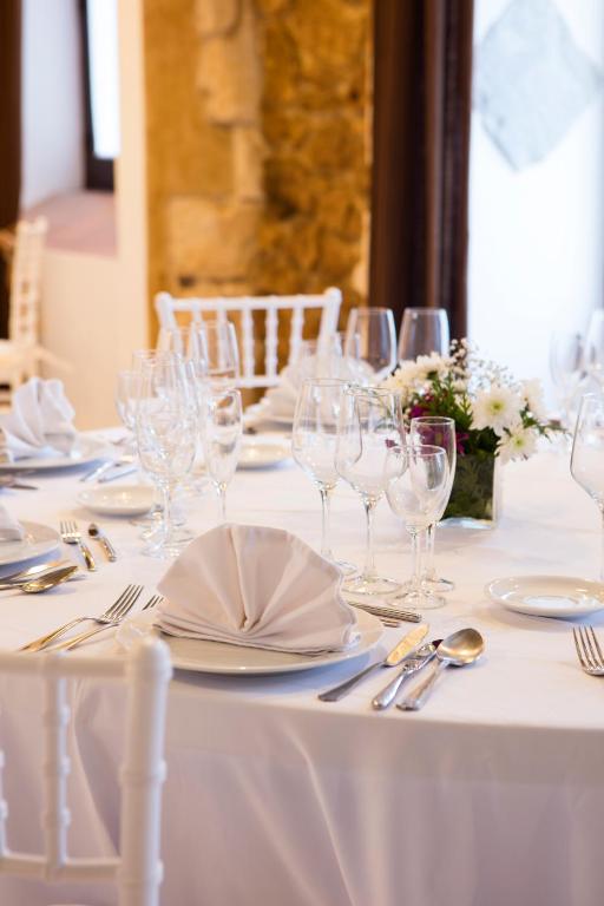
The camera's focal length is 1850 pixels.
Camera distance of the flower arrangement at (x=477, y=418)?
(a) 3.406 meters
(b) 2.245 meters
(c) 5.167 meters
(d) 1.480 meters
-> b
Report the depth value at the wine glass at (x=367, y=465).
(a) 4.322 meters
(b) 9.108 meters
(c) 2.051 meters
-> c
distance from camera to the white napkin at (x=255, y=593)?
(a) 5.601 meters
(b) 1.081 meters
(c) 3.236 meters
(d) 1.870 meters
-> d
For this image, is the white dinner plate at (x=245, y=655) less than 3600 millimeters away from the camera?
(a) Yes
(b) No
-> a
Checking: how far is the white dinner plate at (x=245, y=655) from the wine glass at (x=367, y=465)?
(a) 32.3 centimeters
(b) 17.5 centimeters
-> a
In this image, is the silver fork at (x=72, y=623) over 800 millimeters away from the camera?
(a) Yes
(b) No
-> a
